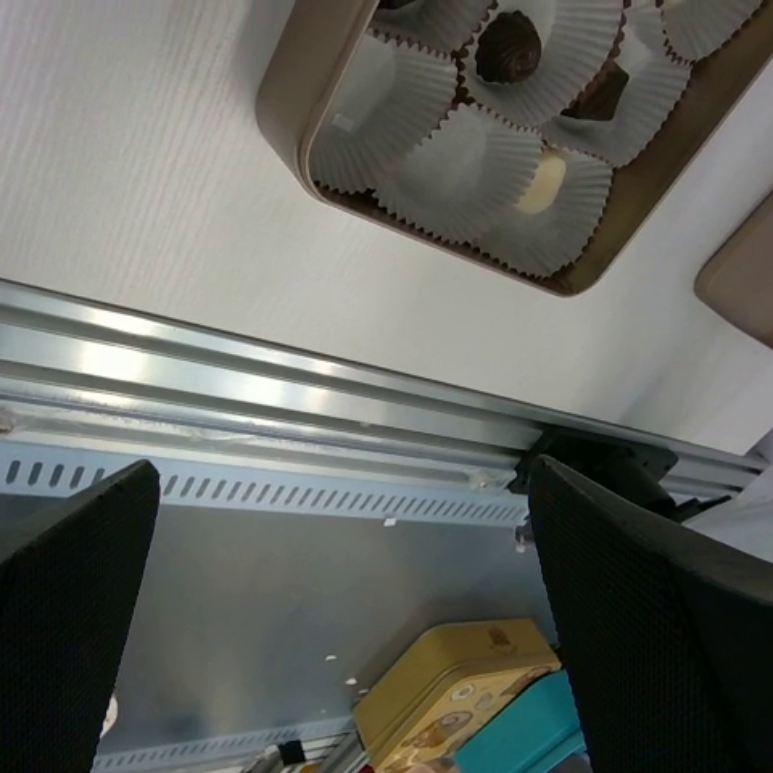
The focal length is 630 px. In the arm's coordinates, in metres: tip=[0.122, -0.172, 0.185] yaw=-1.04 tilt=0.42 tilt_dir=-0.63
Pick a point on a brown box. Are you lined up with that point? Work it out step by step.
Brown box: at (287, 97)
Going straight down, the gripper lands at: (185, 187)
Gap right in the picture ≈ 0.039 m
Gap up in the picture ≈ 0.041 m
Picture right, in the arm's axes = (cos(yaw), sin(yaw)) = (cos(-1.04), sin(-1.04)) = (0.506, -0.862)
Picture up, in the arm's axes = (-sin(yaw), cos(yaw)) = (0.862, 0.506)
Move = gap right × picture right + gap up × picture up = 0.039 × (0.506, -0.862) + 0.041 × (0.862, 0.506) = (0.055, -0.013) m
Goal = tip + move = (0.122, -0.172) + (0.055, -0.013) = (0.177, -0.185) m
Distance to move = √(0.055² + (-0.013)²) = 0.057 m
Lined up (within 0.02 m)? 0.057 ≥ 0.02, so no
